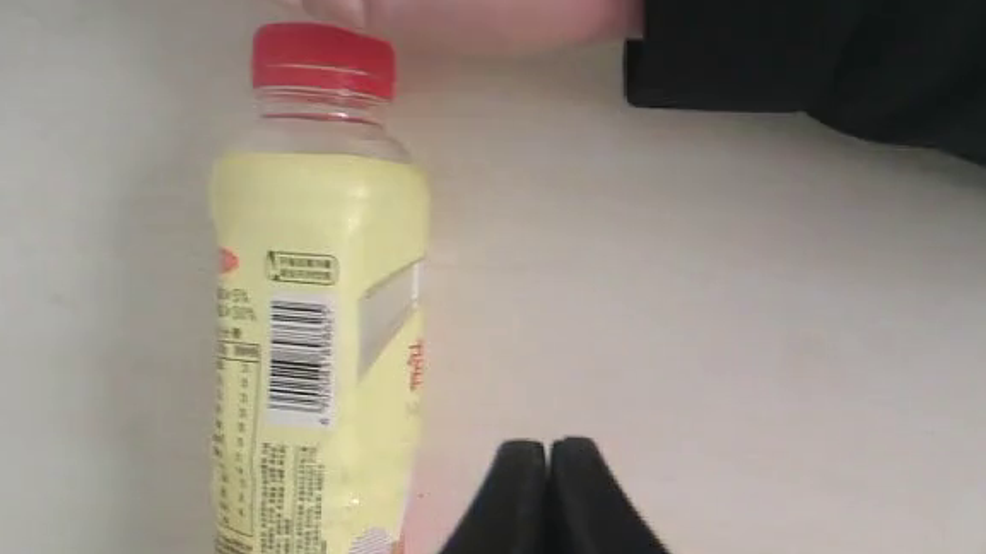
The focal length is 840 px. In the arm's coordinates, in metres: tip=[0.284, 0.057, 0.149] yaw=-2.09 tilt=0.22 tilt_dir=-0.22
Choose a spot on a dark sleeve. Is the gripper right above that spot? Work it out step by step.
Dark sleeve: at (909, 17)
Going straight down, the gripper lands at: (567, 298)
Offset right in the image ≈ 0.068 m
Offset up in the image ≈ 0.078 m
Image right, in the arm's axes = (cos(yaw), sin(yaw)) = (cos(-2.09), sin(-2.09)) = (-0.496, -0.868)
Image up, in the arm's axes = (-sin(yaw), cos(yaw)) = (0.868, -0.496)
Move = offset right × image right + offset up × image up = 0.068 × (-0.496, -0.868) + 0.078 × (0.868, -0.496) = (0.034, -0.098) m
Goal = tip + move = (0.284, 0.057) + (0.034, -0.098) = (0.318, -0.041) m
Length of the move = √(0.034² + (-0.098)²) = 0.104 m
Lined up (within 0.02 m)? 0.104 ≥ 0.02, so no
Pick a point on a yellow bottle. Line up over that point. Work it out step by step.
Yellow bottle: at (322, 202)
Going straight down, the gripper lands at: (567, 298)
Offset right in the image ≈ -0.065 m
Offset up in the image ≈ 0.034 m
Image right, in the arm's axes = (cos(yaw), sin(yaw)) = (cos(-2.09), sin(-2.09)) = (-0.496, -0.868)
Image up, in the arm's axes = (-sin(yaw), cos(yaw)) = (0.868, -0.496)
Move = offset right × image right + offset up × image up = -0.065 × (-0.496, -0.868) + 0.034 × (0.868, -0.496) = (0.062, 0.040) m
Goal = tip + move = (0.284, 0.057) + (0.062, 0.040) = (0.346, 0.097) m
Length of the move = √(0.062² + 0.040²) = 0.074 m
Lined up to begin with (within 0.02 m)? 0.074 ≥ 0.02, so no
